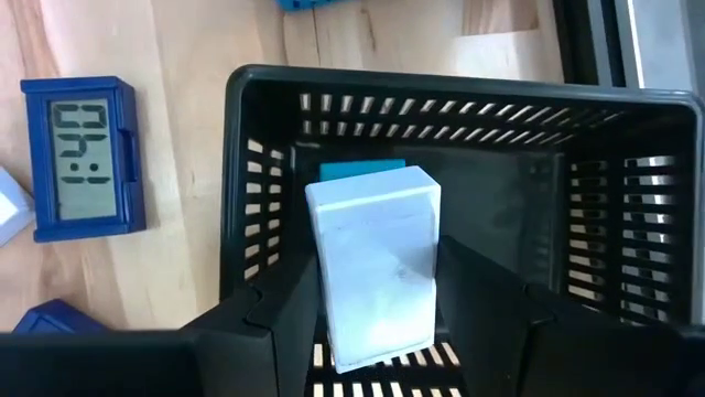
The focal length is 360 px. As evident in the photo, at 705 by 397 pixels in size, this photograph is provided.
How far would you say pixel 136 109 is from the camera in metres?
0.151

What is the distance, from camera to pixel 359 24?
0.528ft

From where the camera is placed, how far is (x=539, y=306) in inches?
2.53

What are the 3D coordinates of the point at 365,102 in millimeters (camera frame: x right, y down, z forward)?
(5, -32, 121)

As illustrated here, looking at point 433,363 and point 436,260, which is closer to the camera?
point 436,260

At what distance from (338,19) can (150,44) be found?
82mm

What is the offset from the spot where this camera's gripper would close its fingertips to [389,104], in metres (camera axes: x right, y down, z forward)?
(0.002, -0.050, 0.012)

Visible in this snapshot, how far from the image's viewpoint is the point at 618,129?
0.137m

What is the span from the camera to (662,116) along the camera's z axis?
0.124 meters

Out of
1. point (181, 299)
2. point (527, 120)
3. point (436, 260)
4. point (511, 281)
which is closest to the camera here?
point (511, 281)

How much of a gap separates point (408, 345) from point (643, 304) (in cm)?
9.6

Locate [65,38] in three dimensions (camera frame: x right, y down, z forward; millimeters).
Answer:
(-120, -67, 149)

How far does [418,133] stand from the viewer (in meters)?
0.147

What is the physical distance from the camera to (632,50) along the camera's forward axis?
0.500ft

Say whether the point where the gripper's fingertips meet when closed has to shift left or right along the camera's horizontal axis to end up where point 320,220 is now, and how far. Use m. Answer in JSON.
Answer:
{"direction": "left", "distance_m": 0.018}

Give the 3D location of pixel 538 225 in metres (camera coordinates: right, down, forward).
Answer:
(0.088, 0.013, 0.168)

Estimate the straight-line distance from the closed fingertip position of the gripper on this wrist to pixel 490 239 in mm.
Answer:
79

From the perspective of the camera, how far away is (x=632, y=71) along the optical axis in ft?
0.501

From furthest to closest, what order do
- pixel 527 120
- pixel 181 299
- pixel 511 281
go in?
pixel 181 299, pixel 527 120, pixel 511 281

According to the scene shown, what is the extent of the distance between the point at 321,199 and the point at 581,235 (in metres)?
0.131

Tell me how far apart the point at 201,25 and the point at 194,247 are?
0.314ft

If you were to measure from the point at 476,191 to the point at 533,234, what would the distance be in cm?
3.5

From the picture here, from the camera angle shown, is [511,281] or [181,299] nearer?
[511,281]

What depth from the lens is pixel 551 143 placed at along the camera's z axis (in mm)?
161

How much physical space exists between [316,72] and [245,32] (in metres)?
0.072

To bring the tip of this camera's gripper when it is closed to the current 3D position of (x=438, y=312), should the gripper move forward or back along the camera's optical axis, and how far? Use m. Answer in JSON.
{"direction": "forward", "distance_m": 0.049}
